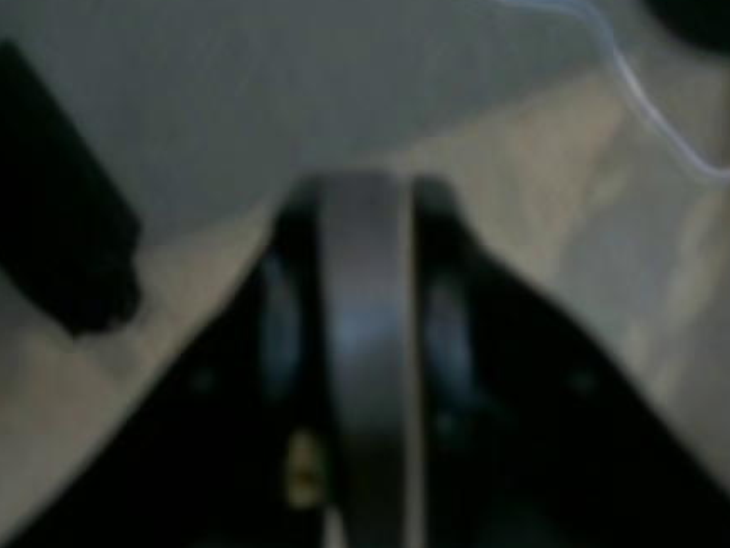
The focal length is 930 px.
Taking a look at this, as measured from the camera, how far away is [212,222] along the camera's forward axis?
2.615 feet

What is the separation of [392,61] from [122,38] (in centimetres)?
20.9

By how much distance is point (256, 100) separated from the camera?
2.469 feet

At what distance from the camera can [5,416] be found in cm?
87.4

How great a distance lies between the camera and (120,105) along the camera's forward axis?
0.749 m

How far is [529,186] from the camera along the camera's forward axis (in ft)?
2.598

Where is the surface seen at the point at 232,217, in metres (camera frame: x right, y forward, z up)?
(-0.111, 0.796, 0.047)

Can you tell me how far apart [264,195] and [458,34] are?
20.6cm

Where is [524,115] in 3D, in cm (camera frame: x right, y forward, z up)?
(13.3, 76.5, 12.9)

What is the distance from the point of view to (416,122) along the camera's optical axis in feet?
2.512

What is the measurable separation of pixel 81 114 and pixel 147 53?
7.4 cm

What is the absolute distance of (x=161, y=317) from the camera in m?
0.835

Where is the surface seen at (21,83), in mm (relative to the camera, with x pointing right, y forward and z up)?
(-259, 720, 143)

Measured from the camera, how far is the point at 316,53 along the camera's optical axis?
2.422 feet

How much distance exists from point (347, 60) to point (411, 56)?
0.167 feet

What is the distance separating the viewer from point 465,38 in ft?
2.416
